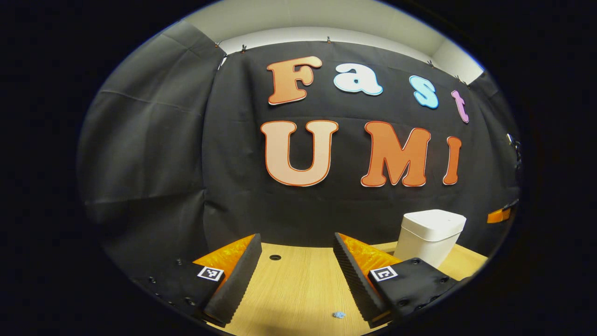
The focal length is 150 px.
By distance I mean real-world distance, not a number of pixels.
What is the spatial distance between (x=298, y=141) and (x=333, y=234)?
1.648 feet

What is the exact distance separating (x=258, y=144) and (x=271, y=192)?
239 mm

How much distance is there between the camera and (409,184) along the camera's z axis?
522 millimetres

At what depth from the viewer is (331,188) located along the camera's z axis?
585 mm

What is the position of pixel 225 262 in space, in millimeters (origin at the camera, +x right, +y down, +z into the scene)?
(-57, 81, 85)

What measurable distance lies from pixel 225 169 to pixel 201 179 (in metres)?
0.115

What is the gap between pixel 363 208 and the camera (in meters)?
0.579

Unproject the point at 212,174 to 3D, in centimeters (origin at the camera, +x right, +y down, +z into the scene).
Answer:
(-34.4, 1.6, 53.1)

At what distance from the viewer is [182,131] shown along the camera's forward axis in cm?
39.6

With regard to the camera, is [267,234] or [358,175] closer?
[358,175]

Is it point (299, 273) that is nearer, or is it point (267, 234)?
point (299, 273)

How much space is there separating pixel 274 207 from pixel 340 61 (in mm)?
844

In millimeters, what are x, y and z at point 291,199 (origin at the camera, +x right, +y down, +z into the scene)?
(-30, 137, 627)

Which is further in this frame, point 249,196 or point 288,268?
point 249,196

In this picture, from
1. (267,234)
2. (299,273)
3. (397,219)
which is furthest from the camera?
(267,234)

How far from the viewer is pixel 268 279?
400mm

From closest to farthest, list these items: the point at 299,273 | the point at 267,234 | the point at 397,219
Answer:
the point at 299,273, the point at 397,219, the point at 267,234

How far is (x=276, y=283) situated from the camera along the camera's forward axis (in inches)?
14.98

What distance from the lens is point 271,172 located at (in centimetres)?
61.9

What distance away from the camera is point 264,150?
611 millimetres

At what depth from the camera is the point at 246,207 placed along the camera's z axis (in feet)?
2.083

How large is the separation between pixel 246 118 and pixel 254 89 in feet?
0.544

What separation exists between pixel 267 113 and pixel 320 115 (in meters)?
0.220
